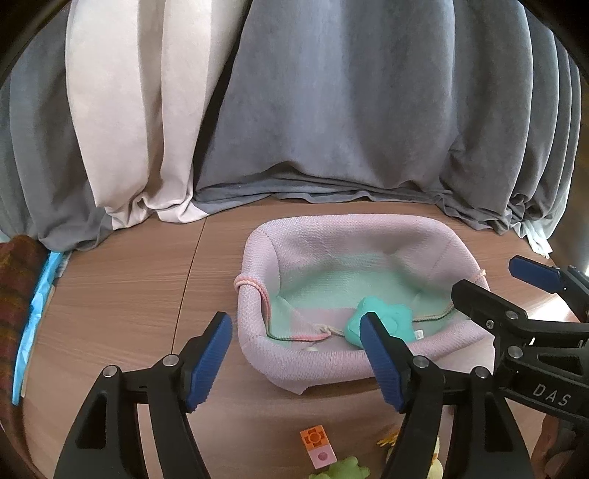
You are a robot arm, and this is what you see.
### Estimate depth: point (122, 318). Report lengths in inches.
About 10.1 inches from the camera.

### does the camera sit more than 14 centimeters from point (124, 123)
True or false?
True.

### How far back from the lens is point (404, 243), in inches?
9.5 inches.

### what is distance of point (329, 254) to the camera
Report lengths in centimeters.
Around 23.9 centimeters.

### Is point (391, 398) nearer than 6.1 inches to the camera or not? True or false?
True.

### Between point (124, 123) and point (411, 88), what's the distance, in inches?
approx 18.0 inches

